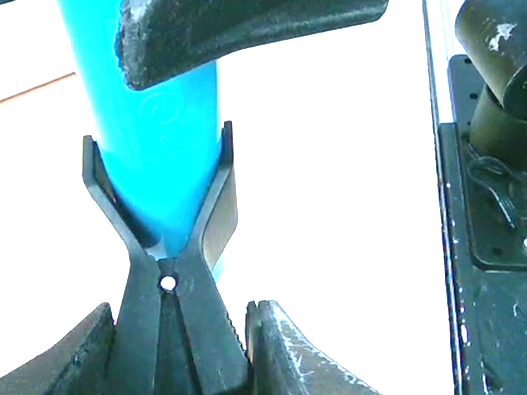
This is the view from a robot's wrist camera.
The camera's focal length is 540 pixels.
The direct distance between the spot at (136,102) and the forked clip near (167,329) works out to 5.4 cm.
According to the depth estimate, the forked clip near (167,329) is 12.8 cm from the camera.
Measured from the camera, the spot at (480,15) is 32.9 cm away.
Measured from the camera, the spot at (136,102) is 11.7 cm away.
